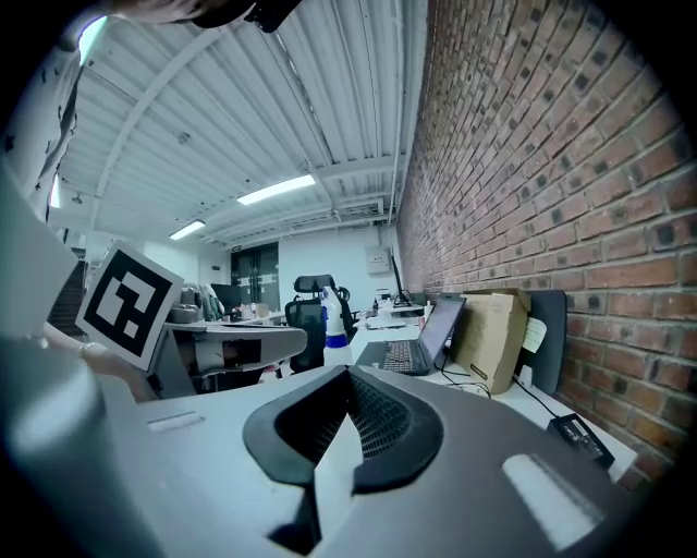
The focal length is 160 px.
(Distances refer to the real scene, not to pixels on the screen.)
Can you measure pixel (375, 177) to pixel (302, 280)? Tell me briefly.

The straight-line distance between pixel (375, 177) and pixel (302, 280) is 2.0 meters.

Quick one: depth of pixel (208, 241)? Use a full sentence.

From where the picture was taken, pixel (208, 241) is about 3.2 meters away.

Which is nearer to us in this shot, pixel (252, 365) or pixel (235, 201)? Use a full sentence.

When pixel (252, 365) and pixel (235, 201) are compared by distance to the camera, the closer is pixel (252, 365).

If I'm looking through this camera, how far away is pixel (302, 280)? Tell me briefly.

The z-distance from the camera to pixel (302, 280) is 1.3 meters.

